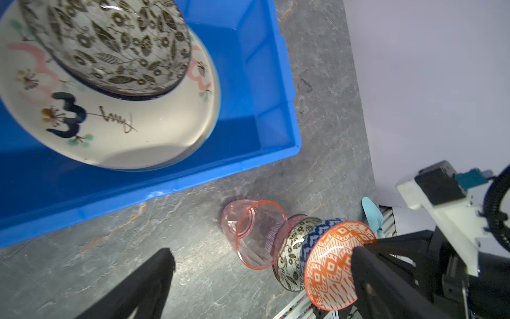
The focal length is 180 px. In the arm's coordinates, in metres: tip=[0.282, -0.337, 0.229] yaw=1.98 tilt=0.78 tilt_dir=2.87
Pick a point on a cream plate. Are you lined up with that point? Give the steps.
Cream plate: at (115, 138)
Spot straight below the gripper: (182, 206)
Offset right in the picture ≈ -0.082 m
Offset up in the picture ≈ 0.084 m
Picture right, in the arm's axes = (cos(yaw), sin(yaw)) = (cos(1.98), sin(1.98)) = (-0.398, 0.917)
Picture up, in the arm's axes = (-sin(yaw), cos(yaw)) = (-0.917, -0.398)
Move = offset right × picture right + offset up × picture up = -0.082 × (-0.398, 0.917) + 0.084 × (-0.917, -0.398) = (-0.044, -0.109) m
Goal = tip + move = (0.282, -0.337) + (-0.044, -0.109) = (0.238, -0.446) m
Length of the move = √((-0.044)² + (-0.109)²) = 0.118 m
Lined up (within 0.02 m)? 0.118 ≥ 0.02, so no
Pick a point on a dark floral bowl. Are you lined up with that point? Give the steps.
Dark floral bowl: at (110, 46)
Spot straight below the gripper: (182, 206)
Offset right in the picture ≈ -0.090 m
Offset up in the picture ≈ 0.170 m
Picture right, in the arm's axes = (cos(yaw), sin(yaw)) = (cos(1.98), sin(1.98)) = (-0.398, 0.917)
Picture up, in the arm's axes = (-sin(yaw), cos(yaw)) = (-0.917, -0.398)
Move = offset right × picture right + offset up × picture up = -0.090 × (-0.398, 0.917) + 0.170 × (-0.917, -0.398) = (-0.120, -0.150) m
Goal = tip + move = (0.282, -0.337) + (-0.120, -0.150) = (0.162, -0.487) m
Length of the move = √((-0.120)² + (-0.150)²) = 0.192 m
Lined up (within 0.02 m)? 0.192 ≥ 0.02, so no
